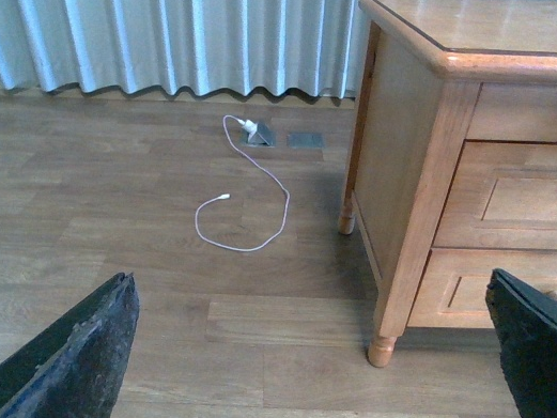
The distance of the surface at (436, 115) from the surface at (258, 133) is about 104.1 centimetres.
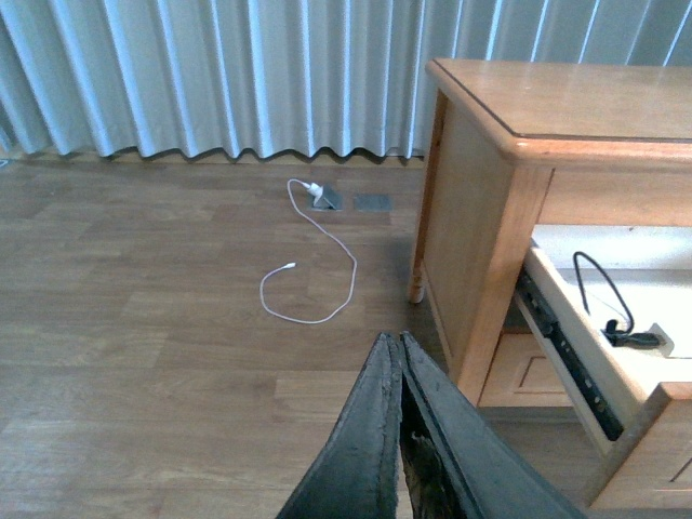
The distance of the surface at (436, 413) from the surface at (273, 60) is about 163.8 centimetres.
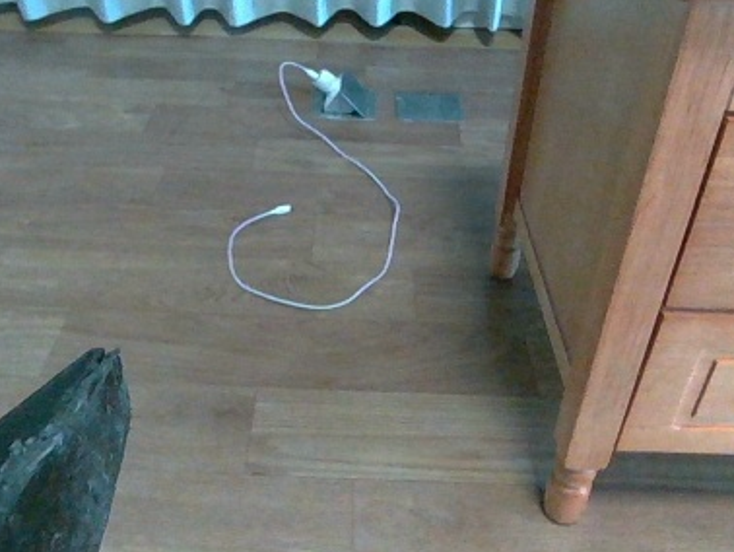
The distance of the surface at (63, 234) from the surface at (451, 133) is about 65.9 centimetres.
